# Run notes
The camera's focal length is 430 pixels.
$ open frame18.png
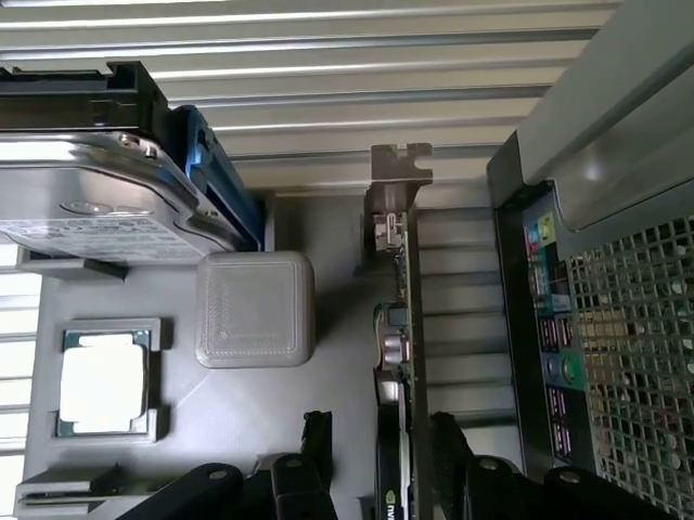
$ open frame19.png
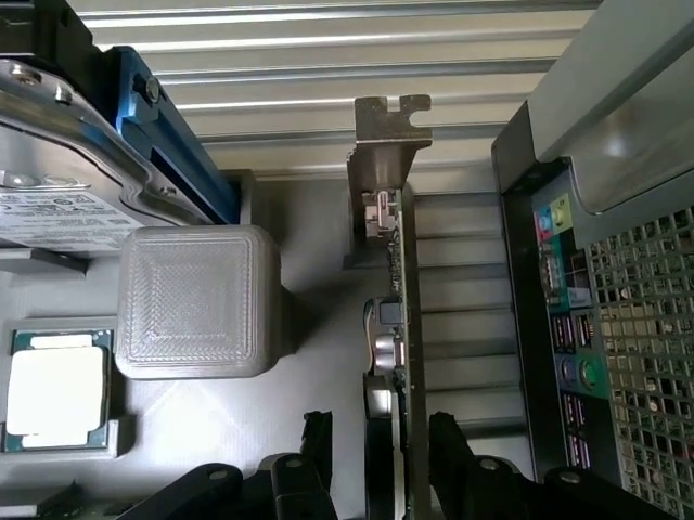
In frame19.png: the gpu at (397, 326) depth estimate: 15 centimeters
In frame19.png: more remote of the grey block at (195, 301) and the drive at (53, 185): the drive
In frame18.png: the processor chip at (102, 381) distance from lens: 22 centimeters
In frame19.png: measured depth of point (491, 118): 24 centimeters
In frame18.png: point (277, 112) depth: 27 centimeters
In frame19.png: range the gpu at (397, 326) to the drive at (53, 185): 11 centimeters
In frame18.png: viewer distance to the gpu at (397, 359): 17 centimeters
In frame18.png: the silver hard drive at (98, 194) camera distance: 13 centimeters
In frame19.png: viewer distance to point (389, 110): 11 centimeters
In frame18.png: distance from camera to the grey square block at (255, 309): 10 centimeters
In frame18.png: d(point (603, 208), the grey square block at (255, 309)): 15 centimeters
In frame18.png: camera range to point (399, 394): 17 centimeters
